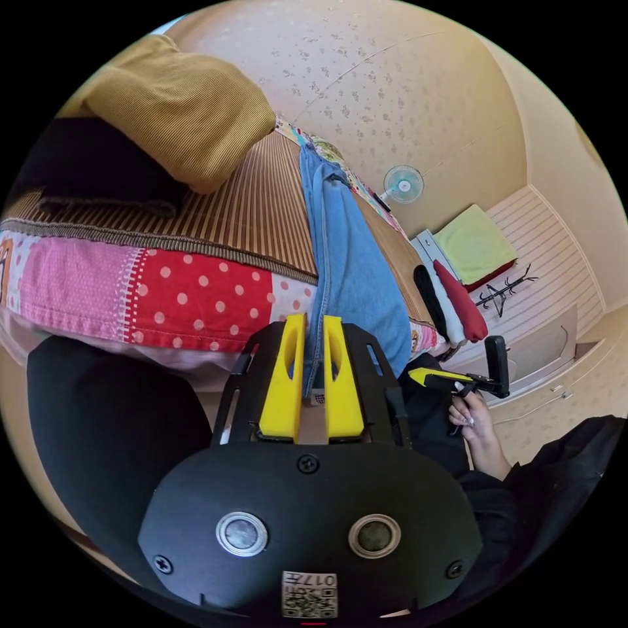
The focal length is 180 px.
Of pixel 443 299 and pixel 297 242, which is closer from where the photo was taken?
pixel 297 242

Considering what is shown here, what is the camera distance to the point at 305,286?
0.716 ft

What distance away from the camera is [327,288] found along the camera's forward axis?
0.233 metres

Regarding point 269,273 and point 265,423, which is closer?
point 265,423

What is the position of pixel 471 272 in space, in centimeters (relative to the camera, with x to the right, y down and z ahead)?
(187.8, -58.3, 173.2)

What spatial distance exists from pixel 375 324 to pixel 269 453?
269mm

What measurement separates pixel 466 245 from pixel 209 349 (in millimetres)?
2729

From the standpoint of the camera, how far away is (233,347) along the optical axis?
16.5cm

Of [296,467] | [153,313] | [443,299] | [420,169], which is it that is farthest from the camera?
[420,169]

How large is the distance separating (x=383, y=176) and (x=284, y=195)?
69.25 inches

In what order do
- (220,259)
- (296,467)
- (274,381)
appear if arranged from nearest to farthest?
(296,467), (274,381), (220,259)

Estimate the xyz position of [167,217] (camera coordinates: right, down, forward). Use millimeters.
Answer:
(-151, -104, 133)

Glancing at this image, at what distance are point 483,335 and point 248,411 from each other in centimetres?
96.4

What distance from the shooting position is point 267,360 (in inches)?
3.47

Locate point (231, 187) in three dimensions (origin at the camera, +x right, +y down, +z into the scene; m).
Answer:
(-0.123, -0.193, 0.210)

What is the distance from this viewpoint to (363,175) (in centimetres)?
139.8

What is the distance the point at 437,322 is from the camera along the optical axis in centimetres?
72.4

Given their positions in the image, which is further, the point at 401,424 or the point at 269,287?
the point at 269,287

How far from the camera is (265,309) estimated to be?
17.9cm

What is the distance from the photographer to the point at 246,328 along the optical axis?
0.556ft

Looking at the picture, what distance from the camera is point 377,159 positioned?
1.243m

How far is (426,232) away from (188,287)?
2.693 m

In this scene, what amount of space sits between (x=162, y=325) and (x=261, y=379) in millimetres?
107
